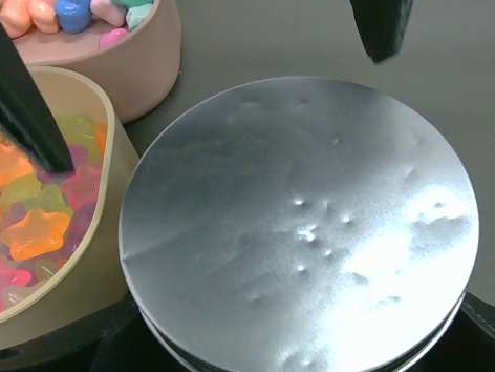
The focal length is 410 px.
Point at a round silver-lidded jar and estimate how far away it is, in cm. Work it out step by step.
Location: (300, 236)
Edge pixels: (121, 240), (478, 240)
Size in pixels = 478 - 121 = 357 px
Real size ≈ 7.5 cm
Distance = focal length · real size / size in pixels = 410 · 7.5 / 357 = 8.6 cm
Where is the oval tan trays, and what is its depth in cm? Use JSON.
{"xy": [90, 277], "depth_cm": 11.9}
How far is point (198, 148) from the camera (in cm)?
9.9
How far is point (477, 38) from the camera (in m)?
0.21
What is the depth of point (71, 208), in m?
0.14
